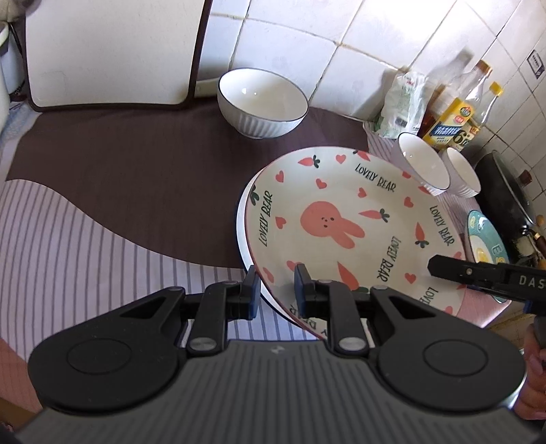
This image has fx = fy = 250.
the pink-rimmed rabbit-print ceramic plate at pixel (341, 218) compared to the point at (254, 138), nearer	The pink-rimmed rabbit-print ceramic plate at pixel (341, 218)
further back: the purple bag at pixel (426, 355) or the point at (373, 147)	Not in view
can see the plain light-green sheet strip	No
